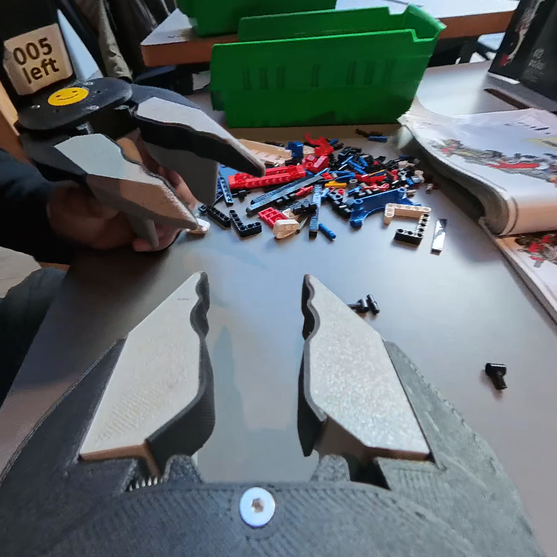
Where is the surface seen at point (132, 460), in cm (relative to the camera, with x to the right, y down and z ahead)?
(-3.0, 3.7, 5.5)

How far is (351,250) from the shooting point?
273mm

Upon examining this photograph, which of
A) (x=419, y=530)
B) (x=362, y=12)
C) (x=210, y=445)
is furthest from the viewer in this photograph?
(x=362, y=12)

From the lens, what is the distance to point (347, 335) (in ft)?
0.316

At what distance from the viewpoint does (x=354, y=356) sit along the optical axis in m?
0.087

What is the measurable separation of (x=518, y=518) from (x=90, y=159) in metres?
0.208

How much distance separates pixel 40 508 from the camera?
46 mm

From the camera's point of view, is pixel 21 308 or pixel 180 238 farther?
pixel 21 308

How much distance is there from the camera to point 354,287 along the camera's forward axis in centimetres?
24.1

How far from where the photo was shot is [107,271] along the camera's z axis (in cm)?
26.1

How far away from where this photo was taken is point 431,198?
328 millimetres

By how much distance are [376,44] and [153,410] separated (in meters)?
0.476

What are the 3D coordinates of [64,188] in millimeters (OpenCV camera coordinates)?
(-171, -71, 229)

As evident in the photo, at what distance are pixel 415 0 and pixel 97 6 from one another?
828 mm

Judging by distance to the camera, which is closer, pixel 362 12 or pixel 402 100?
pixel 402 100

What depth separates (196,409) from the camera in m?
0.067

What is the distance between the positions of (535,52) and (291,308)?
613 millimetres

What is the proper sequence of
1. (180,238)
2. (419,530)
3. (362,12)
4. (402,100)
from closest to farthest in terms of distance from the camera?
(419,530) < (180,238) < (402,100) < (362,12)

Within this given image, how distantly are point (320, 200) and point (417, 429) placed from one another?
0.277 metres

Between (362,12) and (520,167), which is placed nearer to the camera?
(520,167)

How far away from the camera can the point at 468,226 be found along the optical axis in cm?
29.2

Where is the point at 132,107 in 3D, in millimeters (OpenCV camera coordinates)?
(-99, -114, 202)

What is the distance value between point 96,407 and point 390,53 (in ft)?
1.598
